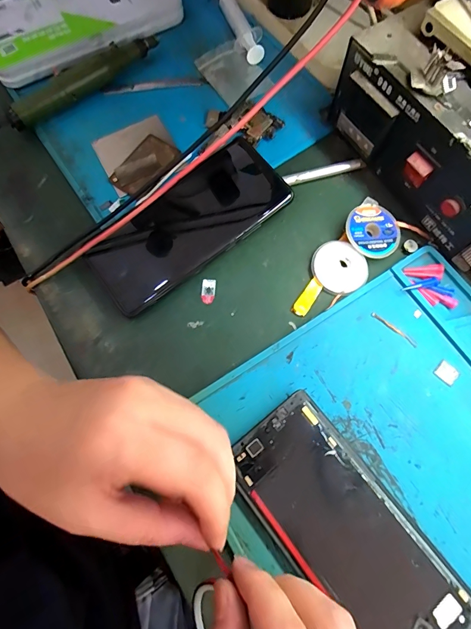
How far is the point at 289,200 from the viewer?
0.283 metres

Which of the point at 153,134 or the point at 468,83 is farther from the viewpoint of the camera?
the point at 153,134

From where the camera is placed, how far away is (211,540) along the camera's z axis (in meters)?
0.172

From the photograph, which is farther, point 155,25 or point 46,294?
point 155,25

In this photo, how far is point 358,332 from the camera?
0.877 ft

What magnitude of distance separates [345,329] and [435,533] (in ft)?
0.459

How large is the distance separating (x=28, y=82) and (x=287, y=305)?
0.334 metres

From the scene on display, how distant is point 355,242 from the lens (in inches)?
10.84

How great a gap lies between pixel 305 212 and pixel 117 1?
0.968 feet

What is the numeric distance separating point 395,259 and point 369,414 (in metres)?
0.122

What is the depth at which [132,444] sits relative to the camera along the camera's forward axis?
0.156 m

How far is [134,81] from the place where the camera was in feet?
1.109

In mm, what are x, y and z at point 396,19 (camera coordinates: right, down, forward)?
(115, -209, 240)

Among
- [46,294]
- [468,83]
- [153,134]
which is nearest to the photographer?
[468,83]

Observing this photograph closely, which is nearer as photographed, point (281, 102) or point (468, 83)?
point (468, 83)

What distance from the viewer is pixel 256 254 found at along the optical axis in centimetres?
29.0

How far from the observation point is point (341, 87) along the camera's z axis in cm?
27.2

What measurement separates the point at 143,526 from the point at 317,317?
0.572 ft

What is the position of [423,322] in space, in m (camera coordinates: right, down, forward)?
(0.143, 0.006, 0.268)

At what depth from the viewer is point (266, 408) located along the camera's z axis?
0.830 feet

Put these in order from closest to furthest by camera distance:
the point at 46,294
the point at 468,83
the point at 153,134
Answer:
the point at 468,83
the point at 46,294
the point at 153,134

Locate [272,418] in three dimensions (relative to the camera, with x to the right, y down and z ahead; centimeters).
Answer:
(2.5, 7.0, 24.4)

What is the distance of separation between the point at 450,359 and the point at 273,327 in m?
0.131
